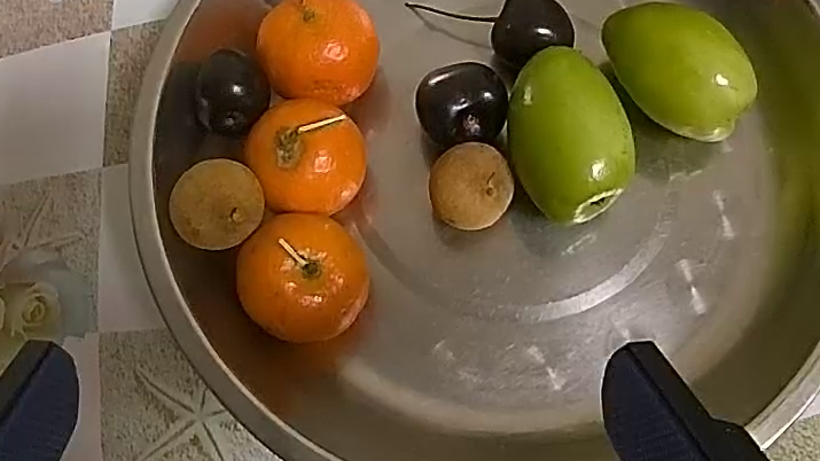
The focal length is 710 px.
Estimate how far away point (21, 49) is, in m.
0.282
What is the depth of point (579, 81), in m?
0.197
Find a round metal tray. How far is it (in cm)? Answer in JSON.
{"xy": [455, 411], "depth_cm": 19.4}
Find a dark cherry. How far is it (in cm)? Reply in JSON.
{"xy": [462, 100], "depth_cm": 21.2}
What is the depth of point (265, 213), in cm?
20.8
